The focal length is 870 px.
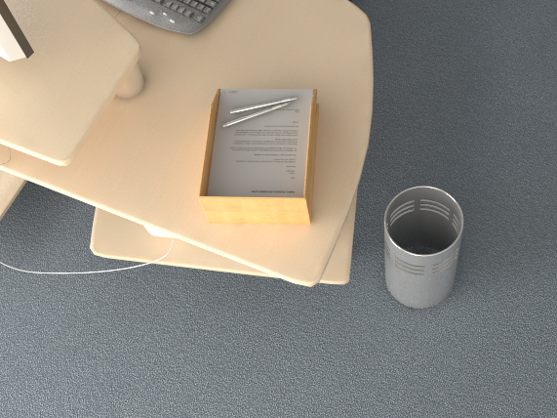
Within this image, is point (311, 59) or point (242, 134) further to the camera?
point (311, 59)

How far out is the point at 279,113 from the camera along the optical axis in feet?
6.34

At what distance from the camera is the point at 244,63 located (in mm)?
2099

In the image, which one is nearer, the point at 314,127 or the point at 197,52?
the point at 314,127

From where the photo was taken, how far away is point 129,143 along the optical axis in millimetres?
2030

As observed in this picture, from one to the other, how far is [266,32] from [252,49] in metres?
0.06

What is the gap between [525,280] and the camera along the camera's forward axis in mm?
2526

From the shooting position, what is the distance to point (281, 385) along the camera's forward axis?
2.47m

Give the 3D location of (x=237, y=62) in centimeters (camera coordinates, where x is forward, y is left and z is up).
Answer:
(211, 10, 35)

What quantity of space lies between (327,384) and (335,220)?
75 cm

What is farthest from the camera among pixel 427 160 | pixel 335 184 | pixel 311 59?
pixel 427 160

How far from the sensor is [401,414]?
7.82ft

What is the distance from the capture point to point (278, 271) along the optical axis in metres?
1.83

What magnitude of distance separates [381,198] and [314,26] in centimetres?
75

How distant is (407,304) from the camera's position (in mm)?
2522

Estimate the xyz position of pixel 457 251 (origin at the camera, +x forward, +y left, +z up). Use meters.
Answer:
(2.30, -0.48, -0.11)

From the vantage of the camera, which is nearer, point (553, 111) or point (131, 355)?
point (131, 355)

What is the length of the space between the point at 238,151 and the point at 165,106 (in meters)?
0.27

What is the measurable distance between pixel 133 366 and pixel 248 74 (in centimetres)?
98

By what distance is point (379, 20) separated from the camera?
304 centimetres

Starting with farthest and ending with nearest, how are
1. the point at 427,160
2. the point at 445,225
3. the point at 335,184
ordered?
1. the point at 427,160
2. the point at 445,225
3. the point at 335,184

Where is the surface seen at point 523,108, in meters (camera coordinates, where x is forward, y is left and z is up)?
(2.81, -0.80, 0.33)

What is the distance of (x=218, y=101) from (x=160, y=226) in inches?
12.1
